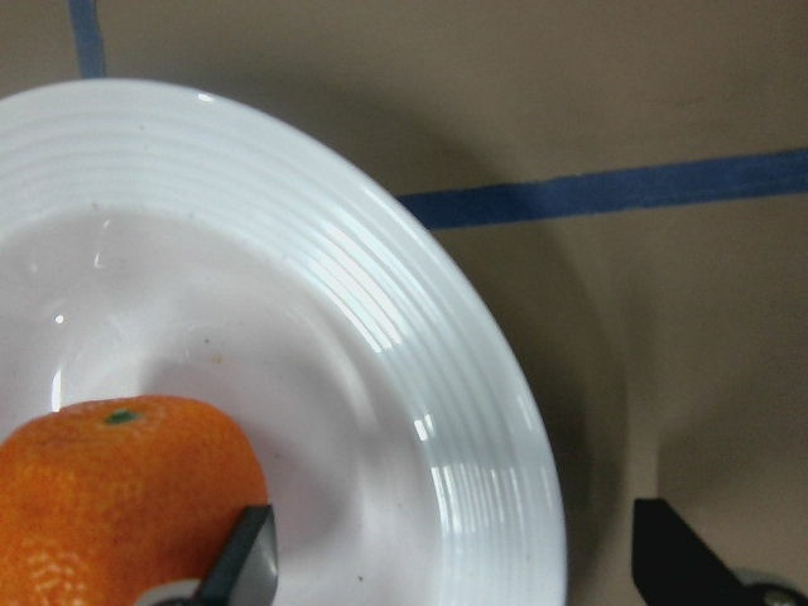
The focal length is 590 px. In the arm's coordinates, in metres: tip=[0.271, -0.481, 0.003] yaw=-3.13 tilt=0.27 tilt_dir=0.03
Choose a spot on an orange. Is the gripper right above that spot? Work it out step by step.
Orange: at (124, 493)
Going straight down, the gripper lands at: (449, 514)
Error right in the image ≈ -0.059 m
Error up in the image ≈ 0.025 m
Image right, in the arm's axes = (cos(yaw), sin(yaw)) = (cos(-3.13), sin(-3.13)) = (-1.000, -0.012)
Image up, in the arm's axes = (-sin(yaw), cos(yaw)) = (0.012, -1.000)
Move = error right · image right + error up · image up = -0.059 · (-1.000, -0.012) + 0.025 · (0.012, -1.000) = (0.059, -0.024) m
New position = tip + move = (0.271, -0.481) + (0.059, -0.024) = (0.330, -0.505) m
Length of the move = √(0.059² + (-0.024)²) = 0.064 m
Lined up (within 0.02 m)? 0.064 ≥ 0.02, so no
